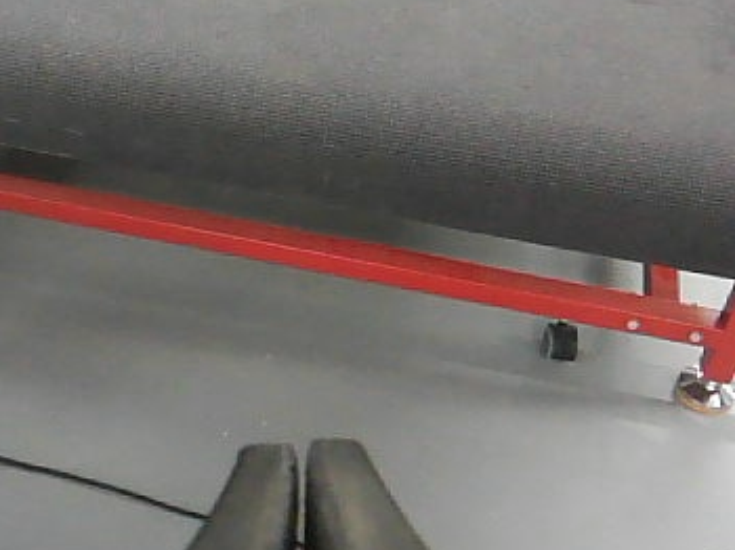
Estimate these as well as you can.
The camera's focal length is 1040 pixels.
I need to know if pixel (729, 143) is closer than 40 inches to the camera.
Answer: yep
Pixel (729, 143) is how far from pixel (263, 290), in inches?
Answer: 42 inches
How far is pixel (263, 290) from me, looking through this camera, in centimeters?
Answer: 159 centimeters
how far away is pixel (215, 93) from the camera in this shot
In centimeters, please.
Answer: 60 centimeters
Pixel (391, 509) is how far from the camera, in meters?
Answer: 0.10 meters
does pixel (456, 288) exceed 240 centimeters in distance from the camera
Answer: nope
